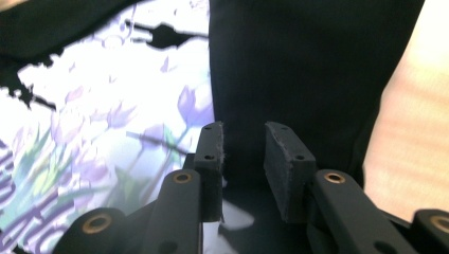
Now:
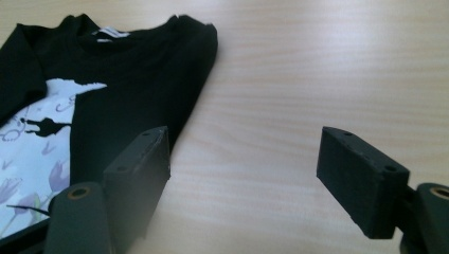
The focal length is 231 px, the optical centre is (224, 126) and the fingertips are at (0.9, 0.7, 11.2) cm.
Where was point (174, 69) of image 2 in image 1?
out of view
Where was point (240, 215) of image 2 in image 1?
out of view
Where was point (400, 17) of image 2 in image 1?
out of view
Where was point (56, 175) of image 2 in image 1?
[187, 103]
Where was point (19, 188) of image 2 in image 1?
[139, 113]
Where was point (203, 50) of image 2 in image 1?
out of view
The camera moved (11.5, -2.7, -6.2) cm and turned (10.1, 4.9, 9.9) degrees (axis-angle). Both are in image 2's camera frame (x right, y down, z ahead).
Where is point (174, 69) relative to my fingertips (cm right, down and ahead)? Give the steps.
Match in image 1: out of view, so can't triangulate
Estimated depth ≈ 23.9 cm
Right of the camera = (x - centre x) * depth / focal length = (174 - 224) * 23.9 / 231 = -5.2 cm
Down from the camera = (y - centre y) * depth / focal length = (69 - 126) * 23.9 / 231 = -5.9 cm
Offset = (right, down, depth) - fingertips = (-5.2, -5.9, 23.9) - (0.9, 0.7, 11.2) = (-6.1, -6.6, 12.7) cm
Would the fingertips close on that exact spot? no
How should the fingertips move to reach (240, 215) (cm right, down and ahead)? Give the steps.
Match in image 1: out of view, so can't triangulate
Estimated depth ≈ 15.8 cm
Right of the camera = (x - centre x) * depth / focal length = (240 - 224) * 15.8 / 231 = 1.1 cm
Down from the camera = (y - centre y) * depth / focal length = (215 - 126) * 15.8 / 231 = 6.1 cm
Offset = (right, down, depth) - fingertips = (1.1, 6.1, 15.8) - (0.9, 0.7, 11.2) = (0.2, 5.4, 4.6) cm
Would the fingertips close on that exact spot? no
